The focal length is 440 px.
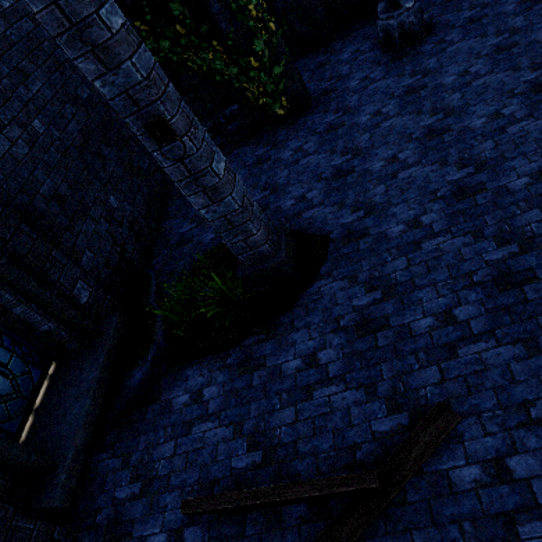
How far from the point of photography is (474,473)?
330 cm

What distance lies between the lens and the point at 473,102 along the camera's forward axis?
6354 mm

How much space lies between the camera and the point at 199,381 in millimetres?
5503

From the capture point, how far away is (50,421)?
5.35 m

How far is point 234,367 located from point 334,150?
4.06 m

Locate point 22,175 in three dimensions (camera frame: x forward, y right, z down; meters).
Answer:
(6.24, -3.23, -1.25)

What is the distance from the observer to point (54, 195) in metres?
6.61

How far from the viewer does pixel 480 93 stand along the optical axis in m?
6.40

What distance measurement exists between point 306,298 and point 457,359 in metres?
2.05

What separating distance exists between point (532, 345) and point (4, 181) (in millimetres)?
6293

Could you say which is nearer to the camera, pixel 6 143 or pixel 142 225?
pixel 6 143

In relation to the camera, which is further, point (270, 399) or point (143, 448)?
point (143, 448)

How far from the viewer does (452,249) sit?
480 centimetres

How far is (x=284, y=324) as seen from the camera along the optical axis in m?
5.39

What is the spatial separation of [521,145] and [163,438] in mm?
5573

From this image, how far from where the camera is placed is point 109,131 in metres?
8.34

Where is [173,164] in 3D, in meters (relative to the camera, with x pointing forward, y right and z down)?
(4.68, -0.97, -1.09)

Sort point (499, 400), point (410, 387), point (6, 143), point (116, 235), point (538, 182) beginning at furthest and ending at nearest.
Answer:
point (116, 235), point (6, 143), point (538, 182), point (410, 387), point (499, 400)

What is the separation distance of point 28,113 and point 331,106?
503cm

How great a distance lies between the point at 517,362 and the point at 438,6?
8.46m

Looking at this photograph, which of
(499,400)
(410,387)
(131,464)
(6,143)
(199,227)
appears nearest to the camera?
(499,400)

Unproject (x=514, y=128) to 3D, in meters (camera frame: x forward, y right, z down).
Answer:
(5.54, 3.21, -1.86)

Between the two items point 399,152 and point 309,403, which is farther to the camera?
point 399,152
